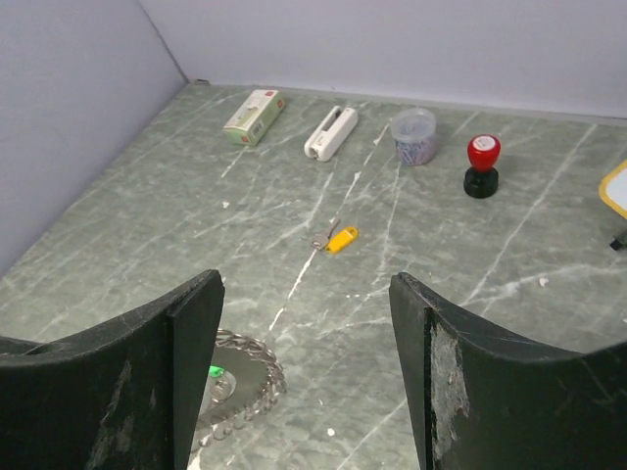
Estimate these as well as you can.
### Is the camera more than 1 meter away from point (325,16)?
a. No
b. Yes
a

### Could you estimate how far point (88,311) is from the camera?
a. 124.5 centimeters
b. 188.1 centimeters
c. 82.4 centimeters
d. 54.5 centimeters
d

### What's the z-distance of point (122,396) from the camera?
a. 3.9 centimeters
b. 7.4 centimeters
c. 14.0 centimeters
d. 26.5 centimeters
b

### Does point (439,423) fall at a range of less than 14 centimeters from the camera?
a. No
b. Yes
b

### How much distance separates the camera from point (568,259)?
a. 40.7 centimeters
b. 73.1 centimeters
a

